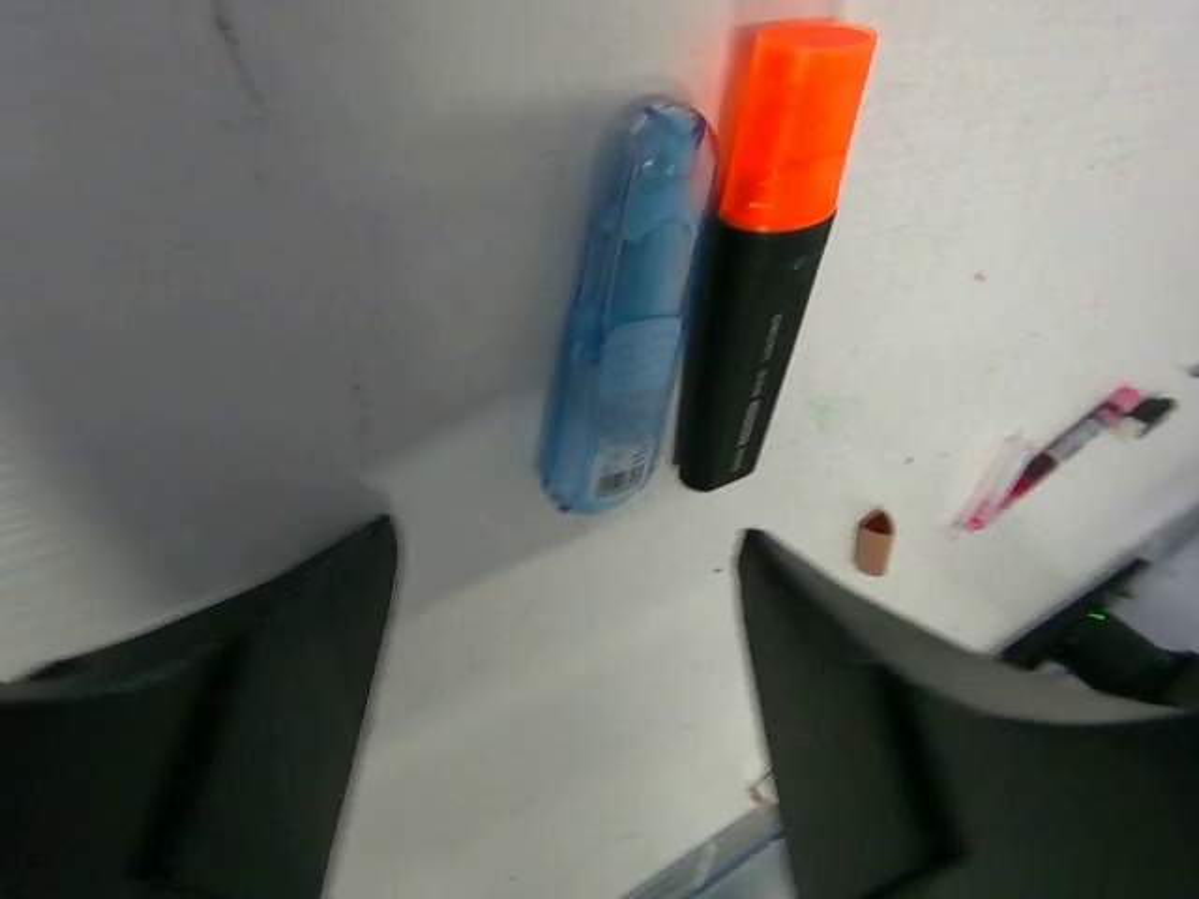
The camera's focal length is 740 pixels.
The span of the light-blue plastic marker from edge to edge is 0.9 in.
Based on the photo, the length of the light-blue plastic marker is estimated at 3.3 in.
